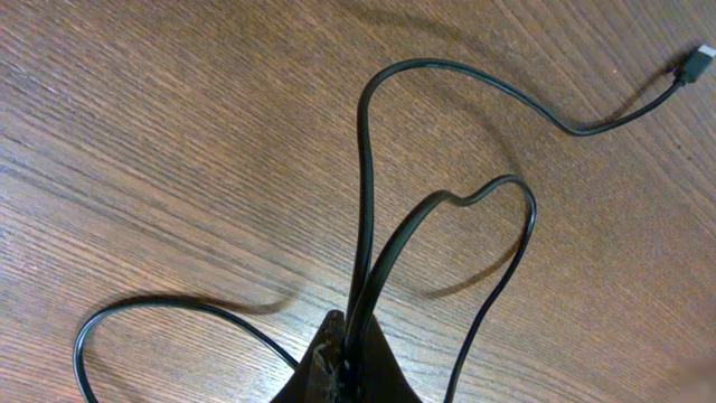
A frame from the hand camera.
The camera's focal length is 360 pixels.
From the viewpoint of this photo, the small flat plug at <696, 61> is 0.19 m away.
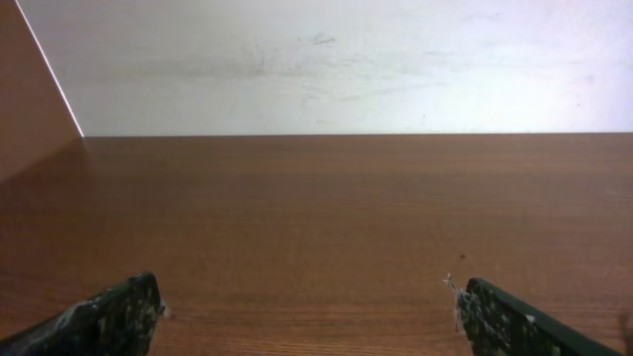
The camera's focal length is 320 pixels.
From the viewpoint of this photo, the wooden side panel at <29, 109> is 0.58 m away.
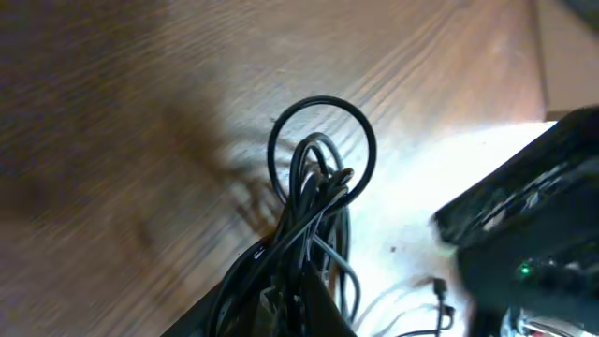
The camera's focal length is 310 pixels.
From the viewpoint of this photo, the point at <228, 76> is 0.15 m away.
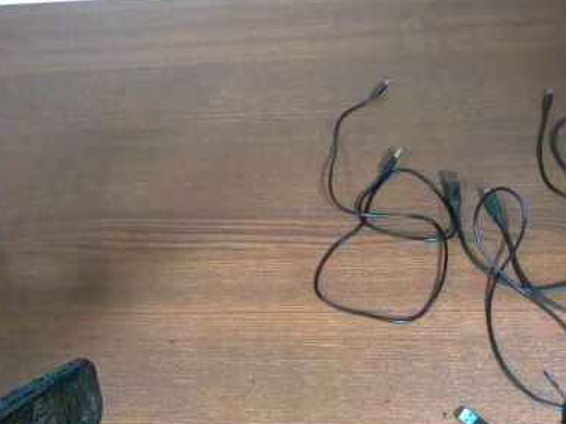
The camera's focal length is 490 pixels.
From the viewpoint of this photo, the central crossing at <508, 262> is 0.46 m away.
